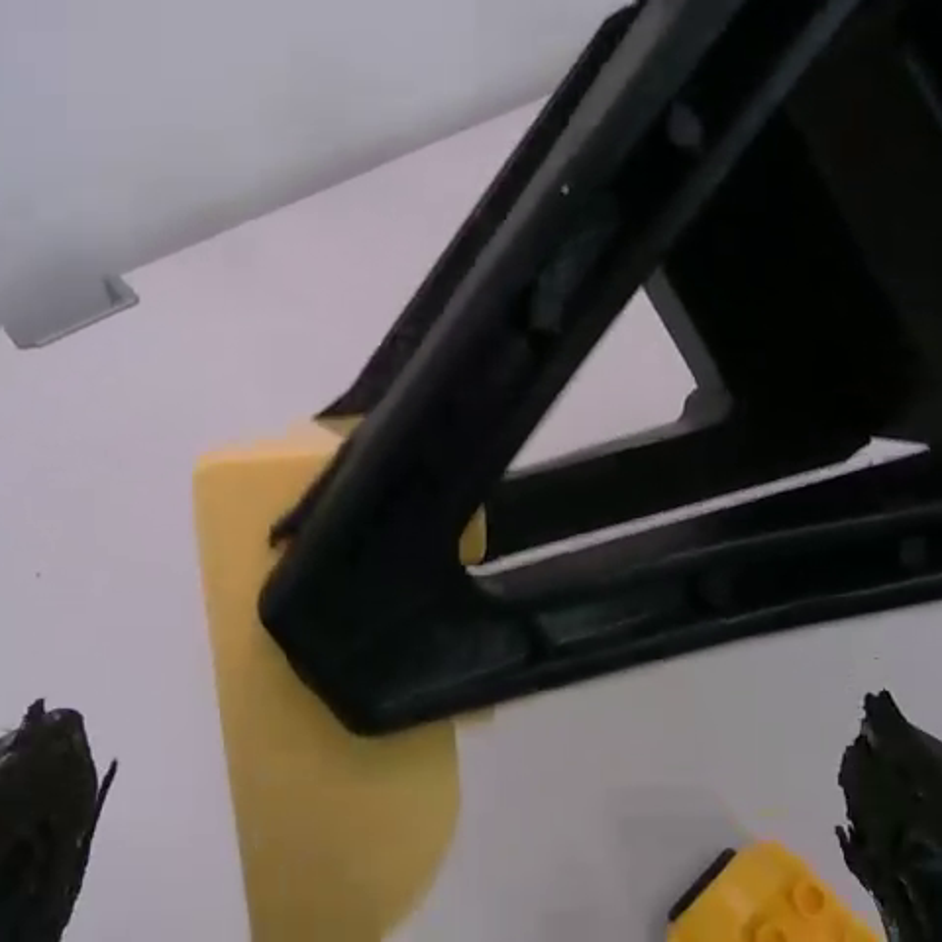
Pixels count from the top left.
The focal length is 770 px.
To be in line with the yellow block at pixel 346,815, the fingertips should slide 1.3 centimeters to the left.
